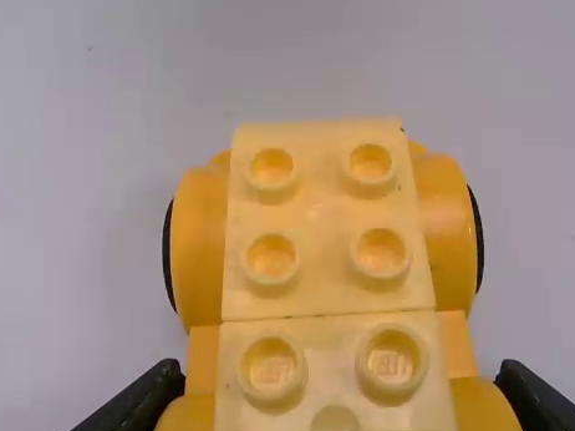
Input: fingertips to the pale yellow block located at (335,416) under 6 cm?
Output: Yes.
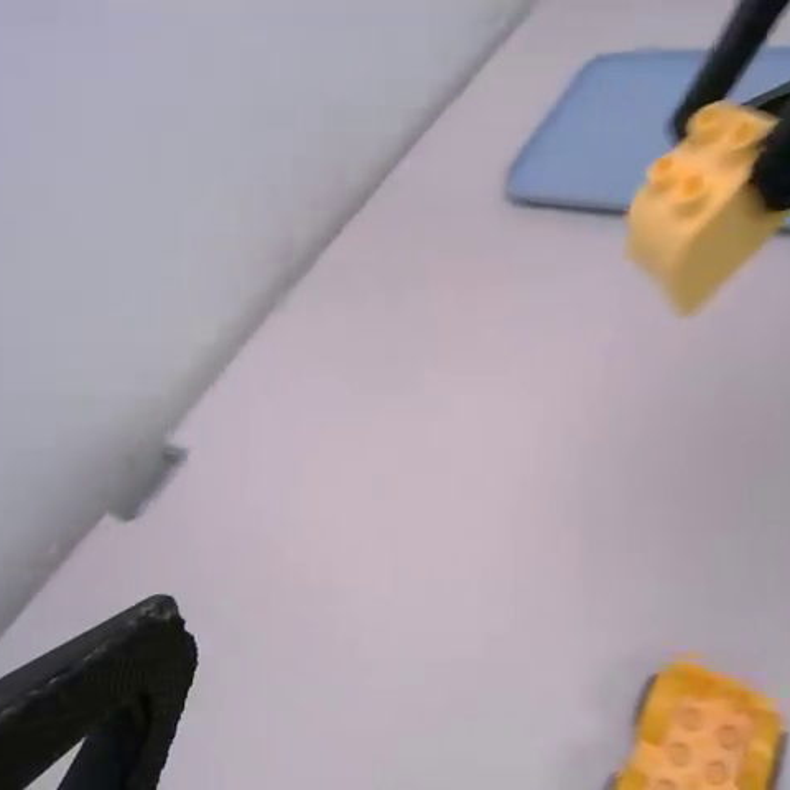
Input: fingertips to the yellow plastic brick located at (698,221) under 6 cm?
Output: No.
